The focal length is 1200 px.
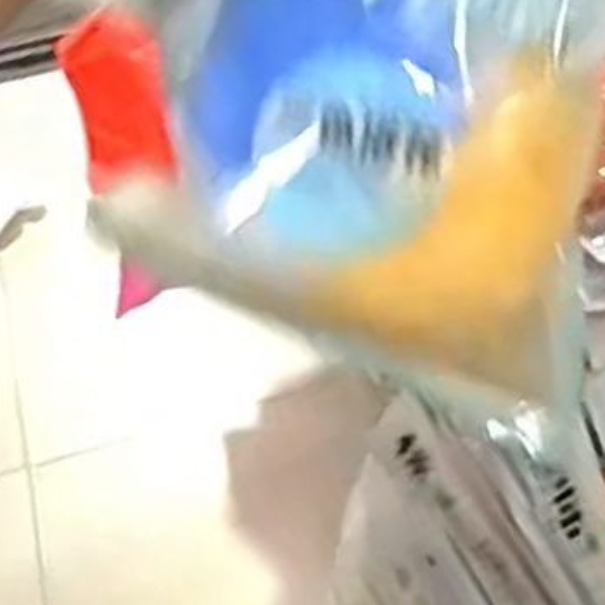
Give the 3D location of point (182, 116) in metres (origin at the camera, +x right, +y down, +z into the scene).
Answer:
(-0.038, -0.059, 0.384)

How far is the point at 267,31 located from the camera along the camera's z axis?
0.359 metres

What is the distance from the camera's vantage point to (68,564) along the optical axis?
147.7 centimetres

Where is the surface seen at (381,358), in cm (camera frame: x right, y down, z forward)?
(2.7, 1.9, 40.8)

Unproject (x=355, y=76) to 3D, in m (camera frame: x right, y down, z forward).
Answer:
(0.015, -0.065, 0.343)

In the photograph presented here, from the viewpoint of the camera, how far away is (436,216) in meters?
0.356

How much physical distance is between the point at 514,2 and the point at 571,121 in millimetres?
41

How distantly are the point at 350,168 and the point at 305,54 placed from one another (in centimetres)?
3.6

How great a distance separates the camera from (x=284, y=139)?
355mm

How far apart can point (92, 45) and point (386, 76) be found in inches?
28.24

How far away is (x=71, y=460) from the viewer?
150.9 centimetres

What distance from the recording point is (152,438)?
1519 mm

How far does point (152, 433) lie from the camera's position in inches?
59.89

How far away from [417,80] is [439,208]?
3.9 cm

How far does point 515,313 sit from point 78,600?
3.855 ft

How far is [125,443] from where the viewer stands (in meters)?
1.510

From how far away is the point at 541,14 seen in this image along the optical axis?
1.097 feet
